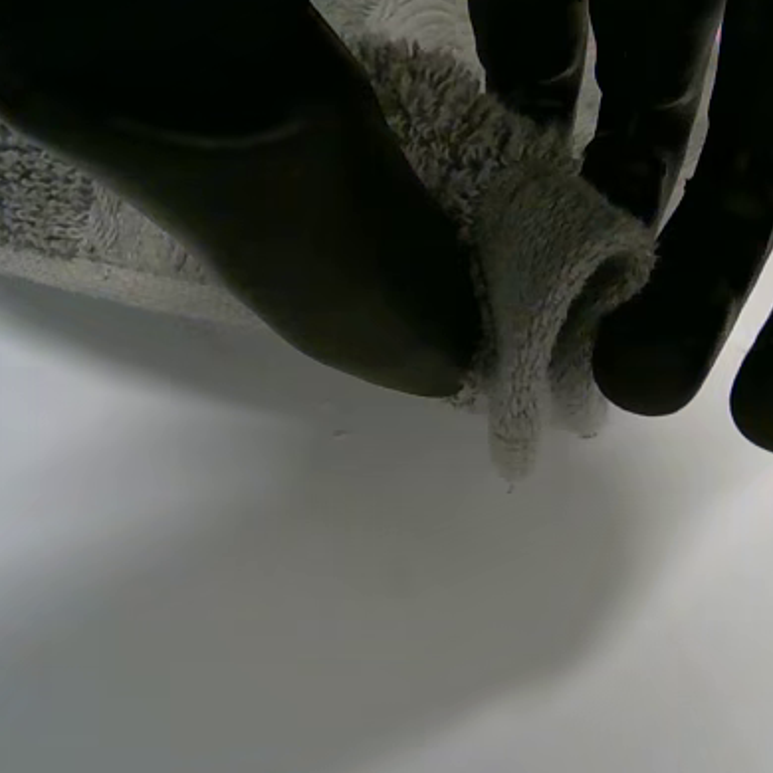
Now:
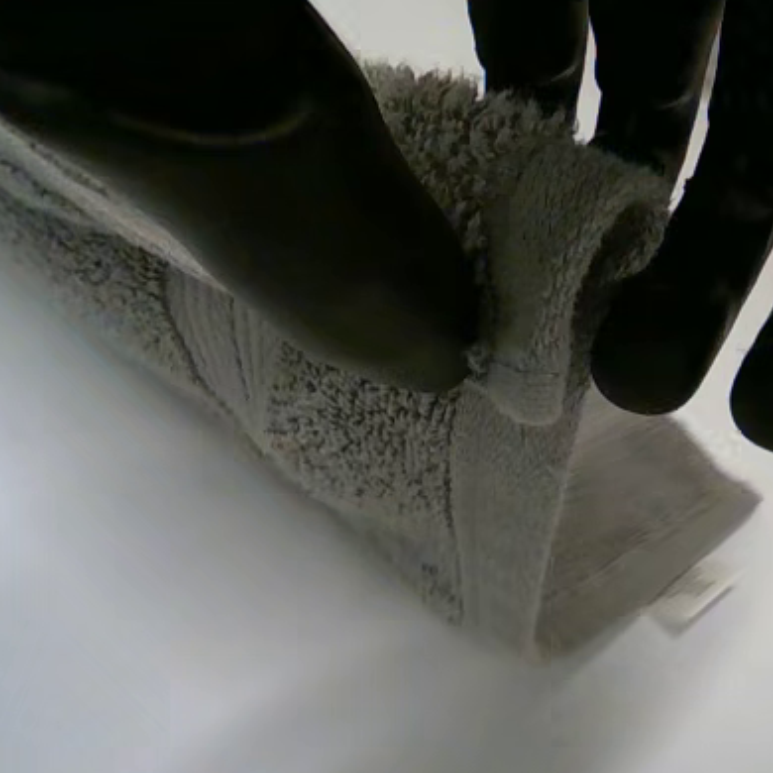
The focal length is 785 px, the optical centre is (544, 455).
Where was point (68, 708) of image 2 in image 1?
out of view
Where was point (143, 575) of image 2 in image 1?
[49, 460]
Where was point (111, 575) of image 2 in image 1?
out of view
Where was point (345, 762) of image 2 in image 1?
out of view
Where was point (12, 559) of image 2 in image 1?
out of view
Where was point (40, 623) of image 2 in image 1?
out of view
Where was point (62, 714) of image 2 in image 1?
out of view
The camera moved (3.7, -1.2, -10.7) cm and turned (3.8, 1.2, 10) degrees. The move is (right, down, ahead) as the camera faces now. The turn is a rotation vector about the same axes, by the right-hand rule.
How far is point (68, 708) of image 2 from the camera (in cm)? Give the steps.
Same point in image 1: out of view, so can't triangulate
Estimated depth ≈ 20.7 cm
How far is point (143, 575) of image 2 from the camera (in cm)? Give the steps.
Same point in image 1: (49, 460)
Lens distortion: small
With the camera's turn undone = (49, 460) rotated by (-3.8, -1.2, -10) degrees = (36, 602)
Disparity in x = 36 − 143 = -107 px
Pixels from centre = 36 − 544 = -508 px
Depth = (focal length × move right − pixels from centre × move ahead) ÷ disparity = (785 × 3.7 − (-508) × (-10.7)) ÷ (-107) = (2904.5 − 5435.6) ÷ (-107) = -2531.1 ÷ (-107) = 23.7 cm
